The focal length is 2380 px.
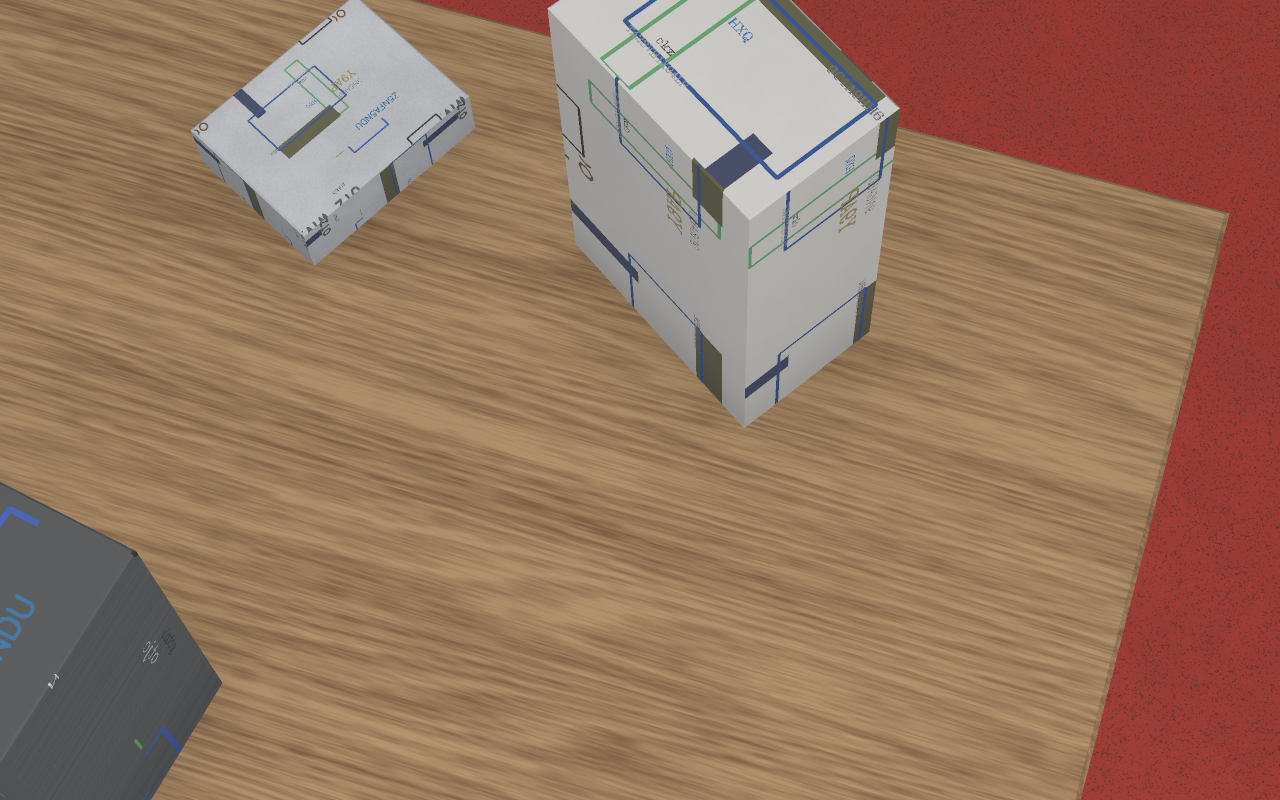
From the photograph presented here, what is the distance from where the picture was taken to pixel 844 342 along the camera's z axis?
2.917ft

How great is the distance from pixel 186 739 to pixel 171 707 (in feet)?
0.106

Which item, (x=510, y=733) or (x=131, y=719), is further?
(x=510, y=733)

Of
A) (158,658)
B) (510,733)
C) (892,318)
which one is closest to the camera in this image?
(158,658)

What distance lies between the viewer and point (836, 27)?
168.2cm

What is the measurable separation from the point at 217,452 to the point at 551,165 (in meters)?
0.172

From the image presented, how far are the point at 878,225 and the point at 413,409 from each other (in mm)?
194

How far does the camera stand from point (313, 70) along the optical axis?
0.923m

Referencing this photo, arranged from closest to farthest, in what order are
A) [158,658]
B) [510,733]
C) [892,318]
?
[158,658] → [510,733] → [892,318]

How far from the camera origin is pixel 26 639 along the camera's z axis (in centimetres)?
71.4

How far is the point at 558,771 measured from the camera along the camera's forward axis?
0.836 m

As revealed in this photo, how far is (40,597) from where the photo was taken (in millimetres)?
719

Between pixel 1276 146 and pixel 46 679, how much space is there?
3.736ft

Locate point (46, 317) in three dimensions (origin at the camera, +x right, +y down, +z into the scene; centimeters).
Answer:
(-22.8, -3.2, 91.3)

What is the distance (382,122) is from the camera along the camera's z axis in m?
0.913

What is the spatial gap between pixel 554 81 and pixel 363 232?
0.325 feet

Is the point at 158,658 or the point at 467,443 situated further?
the point at 467,443

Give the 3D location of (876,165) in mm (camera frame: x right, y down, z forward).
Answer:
(77, -76, 772)

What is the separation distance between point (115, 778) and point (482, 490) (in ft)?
0.564

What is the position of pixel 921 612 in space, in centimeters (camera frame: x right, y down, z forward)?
(10.1, 7.6, 85.6)

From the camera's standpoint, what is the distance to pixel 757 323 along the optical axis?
0.809 metres

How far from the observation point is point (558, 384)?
896 mm

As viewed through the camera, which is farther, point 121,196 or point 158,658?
point 121,196
